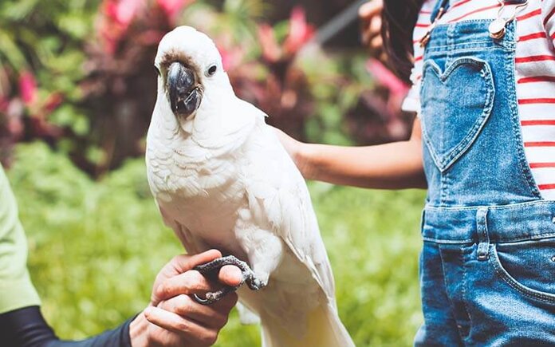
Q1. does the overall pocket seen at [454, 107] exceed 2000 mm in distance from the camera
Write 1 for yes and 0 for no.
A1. 0

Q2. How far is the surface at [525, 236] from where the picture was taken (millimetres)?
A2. The camera depth at the surface at [525, 236] is 1004 mm.

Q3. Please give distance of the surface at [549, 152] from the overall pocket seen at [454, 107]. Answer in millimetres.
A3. The surface at [549, 152] and the overall pocket seen at [454, 107] sit about 114 mm from each other.

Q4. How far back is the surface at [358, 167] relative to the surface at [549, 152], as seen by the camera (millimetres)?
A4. The distance from the camera to the surface at [358, 167] exceeds that to the surface at [549, 152] by 209 mm.

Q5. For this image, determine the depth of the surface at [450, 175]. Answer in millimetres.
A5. The z-distance from the camera to the surface at [450, 175] is 1071 mm.

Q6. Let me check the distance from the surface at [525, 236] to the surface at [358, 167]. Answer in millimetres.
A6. The distance separating the surface at [525, 236] and the surface at [358, 167] is roughly 260 mm.

